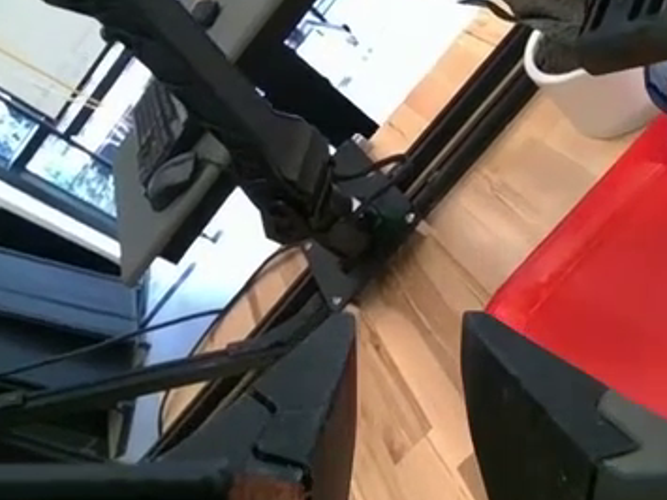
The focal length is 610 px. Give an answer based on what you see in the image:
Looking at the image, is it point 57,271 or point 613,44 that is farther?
point 57,271

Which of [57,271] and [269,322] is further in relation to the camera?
[57,271]

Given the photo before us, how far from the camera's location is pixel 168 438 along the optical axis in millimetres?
692

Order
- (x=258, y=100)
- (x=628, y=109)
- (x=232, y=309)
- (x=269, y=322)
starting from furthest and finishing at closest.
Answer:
(x=232, y=309) > (x=269, y=322) > (x=258, y=100) > (x=628, y=109)

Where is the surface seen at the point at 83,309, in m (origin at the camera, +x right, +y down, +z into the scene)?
(-1.237, 0.292, 3.072)

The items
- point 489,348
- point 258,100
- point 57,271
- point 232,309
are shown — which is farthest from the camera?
point 57,271

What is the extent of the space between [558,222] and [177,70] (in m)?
0.294

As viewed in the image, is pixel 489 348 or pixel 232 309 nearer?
pixel 489 348

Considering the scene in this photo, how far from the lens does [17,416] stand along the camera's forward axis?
21.93 inches

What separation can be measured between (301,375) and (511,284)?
388 millimetres

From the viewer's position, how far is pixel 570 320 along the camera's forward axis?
417 mm

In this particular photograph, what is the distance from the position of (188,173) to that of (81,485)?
907mm

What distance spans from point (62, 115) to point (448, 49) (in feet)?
8.928

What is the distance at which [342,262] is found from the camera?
0.599m

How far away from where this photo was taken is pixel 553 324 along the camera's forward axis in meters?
0.426

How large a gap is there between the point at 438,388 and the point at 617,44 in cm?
29.7

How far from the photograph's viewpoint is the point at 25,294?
2.951 metres

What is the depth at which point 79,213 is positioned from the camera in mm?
3399

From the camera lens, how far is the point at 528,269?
43.9 cm

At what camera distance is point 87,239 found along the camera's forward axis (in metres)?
3.431

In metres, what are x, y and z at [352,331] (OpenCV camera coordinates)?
(0.003, 0.013, 0.095)

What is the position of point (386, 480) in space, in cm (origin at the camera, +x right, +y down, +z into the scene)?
(4.1, 17.6, 47.0)

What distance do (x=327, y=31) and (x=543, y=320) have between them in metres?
2.924
